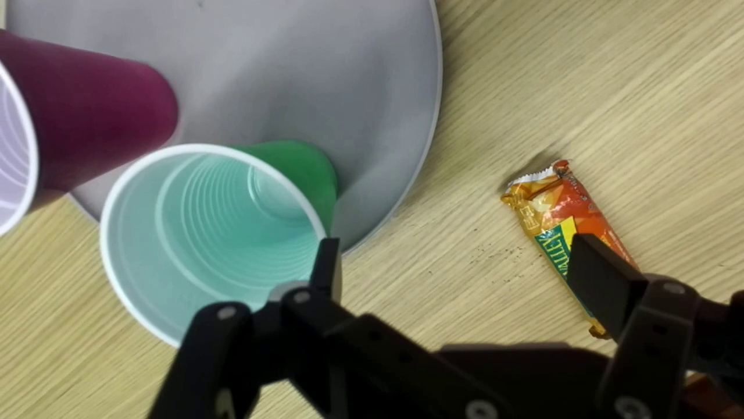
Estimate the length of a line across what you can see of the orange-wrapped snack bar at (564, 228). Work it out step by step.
Physical size ~ 4.0 cm
Edge pixels: (539, 246), (597, 207)
Size in the image = sqrt((597 - 539)**2 + (246 - 207)**2) = 70 px
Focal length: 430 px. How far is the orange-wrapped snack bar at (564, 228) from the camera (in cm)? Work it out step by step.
Distance = focal length * physical size / size in the image = 430 * 4.0 / 70 = 24.6 cm
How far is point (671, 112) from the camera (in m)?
0.250
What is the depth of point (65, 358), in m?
0.346
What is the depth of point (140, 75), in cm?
24.5
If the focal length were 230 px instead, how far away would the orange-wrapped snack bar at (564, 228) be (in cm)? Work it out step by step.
Distance = focal length * physical size / size in the image = 230 * 4.0 / 70 = 13.1 cm
